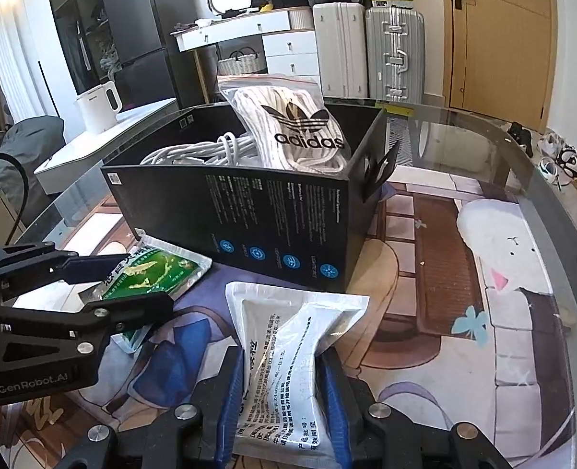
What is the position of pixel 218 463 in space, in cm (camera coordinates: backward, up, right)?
(-5.6, -5.6, -1.8)

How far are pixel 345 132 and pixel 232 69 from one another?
6.688 ft

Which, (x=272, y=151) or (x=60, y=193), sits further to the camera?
(x=60, y=193)

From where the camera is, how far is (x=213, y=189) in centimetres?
14.9

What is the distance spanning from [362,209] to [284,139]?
0.188 ft

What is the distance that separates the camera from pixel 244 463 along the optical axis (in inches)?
3.79

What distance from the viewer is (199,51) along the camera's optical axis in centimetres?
192.7

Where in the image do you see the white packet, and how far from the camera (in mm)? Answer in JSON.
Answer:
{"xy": [290, 350], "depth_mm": 108}

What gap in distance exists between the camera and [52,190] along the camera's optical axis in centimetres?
104.4

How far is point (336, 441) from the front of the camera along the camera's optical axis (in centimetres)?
6.9

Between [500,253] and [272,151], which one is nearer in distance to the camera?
[272,151]

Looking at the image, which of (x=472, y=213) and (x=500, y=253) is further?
(x=472, y=213)

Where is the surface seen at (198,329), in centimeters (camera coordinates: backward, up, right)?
(-15.4, -5.2, -5.1)

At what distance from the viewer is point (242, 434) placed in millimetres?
88

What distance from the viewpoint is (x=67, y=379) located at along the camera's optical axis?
8.2 cm

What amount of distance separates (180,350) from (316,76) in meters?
1.939

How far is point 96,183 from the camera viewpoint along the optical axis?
1.211 feet

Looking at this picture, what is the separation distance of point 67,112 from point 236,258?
347.0cm
